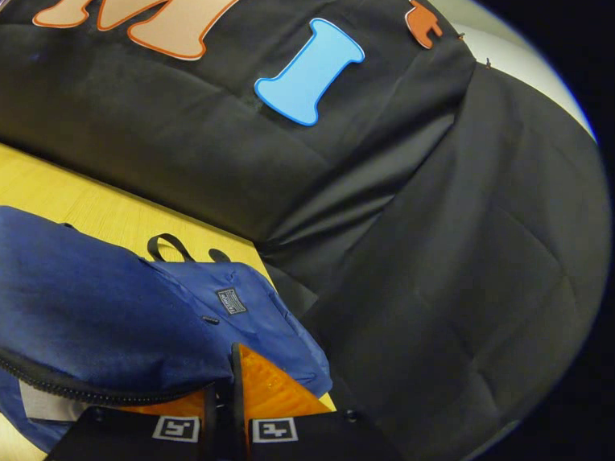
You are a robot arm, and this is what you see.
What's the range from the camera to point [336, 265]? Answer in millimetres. 822 mm.
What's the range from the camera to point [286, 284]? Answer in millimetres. 779 mm.
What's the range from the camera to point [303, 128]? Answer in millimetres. 502 mm.
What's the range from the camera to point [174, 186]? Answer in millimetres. 450 mm.
